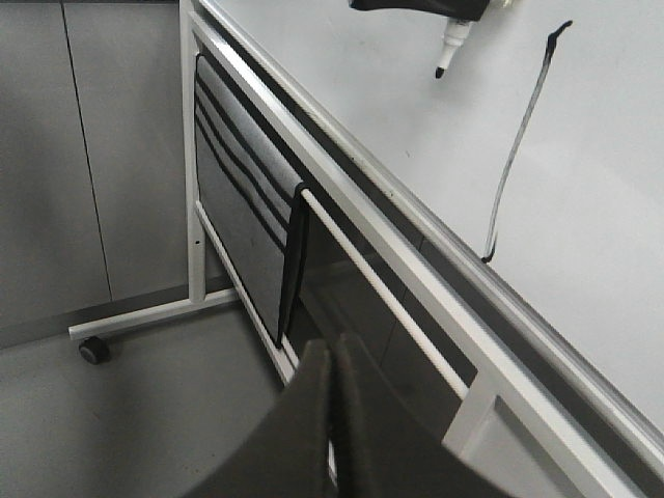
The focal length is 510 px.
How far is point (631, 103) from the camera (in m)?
0.240
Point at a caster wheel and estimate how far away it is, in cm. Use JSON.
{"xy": [93, 348], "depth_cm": 119.8}
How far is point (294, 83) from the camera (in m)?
0.539
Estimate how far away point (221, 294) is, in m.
1.317
